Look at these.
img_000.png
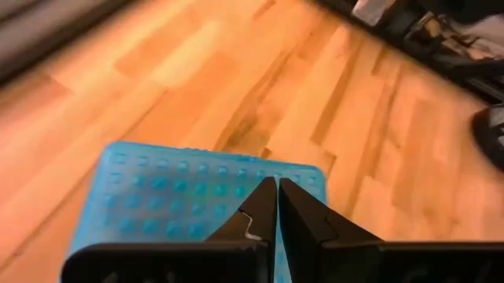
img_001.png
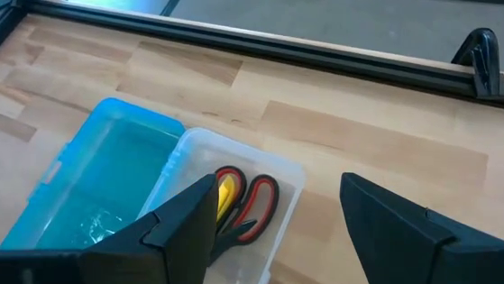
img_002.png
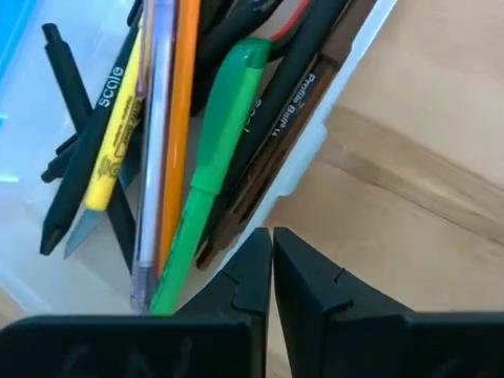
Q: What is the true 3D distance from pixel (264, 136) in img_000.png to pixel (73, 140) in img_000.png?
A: Straight line: 8.1 in.
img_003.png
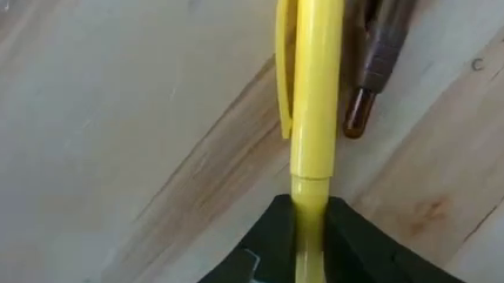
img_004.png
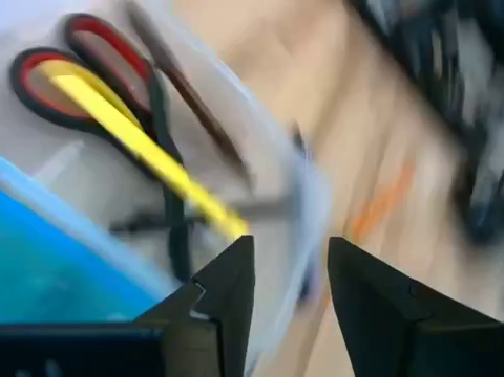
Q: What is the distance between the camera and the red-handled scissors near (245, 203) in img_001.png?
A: Around 11.2 in.
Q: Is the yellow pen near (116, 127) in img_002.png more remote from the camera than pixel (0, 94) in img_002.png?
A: No.
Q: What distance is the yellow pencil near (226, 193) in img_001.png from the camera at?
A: Roughly 11.2 in.
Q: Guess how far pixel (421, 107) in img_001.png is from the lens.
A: Around 11.6 in.
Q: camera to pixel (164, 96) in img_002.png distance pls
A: 4.2 in, roughly.
